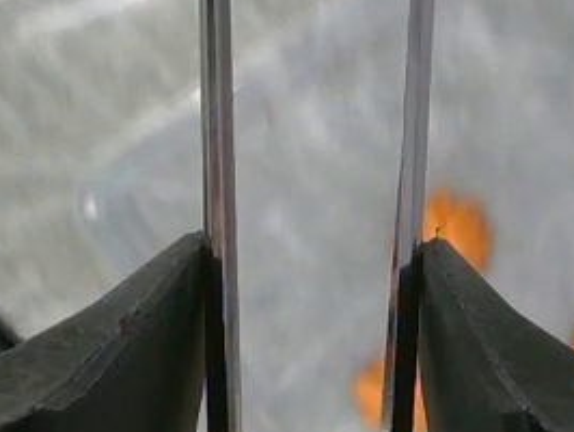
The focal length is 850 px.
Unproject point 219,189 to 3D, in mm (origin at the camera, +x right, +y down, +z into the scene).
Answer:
(-28, -12, 365)

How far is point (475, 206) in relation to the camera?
13.93 inches

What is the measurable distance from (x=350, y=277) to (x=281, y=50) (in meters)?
0.103

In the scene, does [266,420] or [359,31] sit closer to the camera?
[359,31]

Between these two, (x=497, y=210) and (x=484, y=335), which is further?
(x=497, y=210)

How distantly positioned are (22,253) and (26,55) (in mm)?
90

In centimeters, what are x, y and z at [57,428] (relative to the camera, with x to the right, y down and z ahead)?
(-1.9, 1.8, 7.5)

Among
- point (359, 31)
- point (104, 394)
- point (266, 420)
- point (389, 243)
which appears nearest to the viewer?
point (104, 394)

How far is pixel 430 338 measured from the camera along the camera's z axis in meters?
0.121

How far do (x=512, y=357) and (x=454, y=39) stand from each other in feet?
0.857

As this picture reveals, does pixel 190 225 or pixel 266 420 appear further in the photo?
pixel 266 420

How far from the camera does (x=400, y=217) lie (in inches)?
13.94

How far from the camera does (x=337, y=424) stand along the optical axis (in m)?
0.397

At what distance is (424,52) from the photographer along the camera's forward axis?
1.104 ft

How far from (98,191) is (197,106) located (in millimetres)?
60

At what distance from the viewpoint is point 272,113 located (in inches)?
13.95

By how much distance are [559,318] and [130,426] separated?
0.989 ft

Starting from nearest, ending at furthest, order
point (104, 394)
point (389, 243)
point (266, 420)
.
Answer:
point (104, 394)
point (389, 243)
point (266, 420)

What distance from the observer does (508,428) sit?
7.1cm

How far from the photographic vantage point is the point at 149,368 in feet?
0.343

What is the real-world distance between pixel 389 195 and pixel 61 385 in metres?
0.282

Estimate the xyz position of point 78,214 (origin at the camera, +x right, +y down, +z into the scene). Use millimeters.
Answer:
(-91, -1, 382)

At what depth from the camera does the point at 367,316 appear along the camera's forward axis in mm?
378
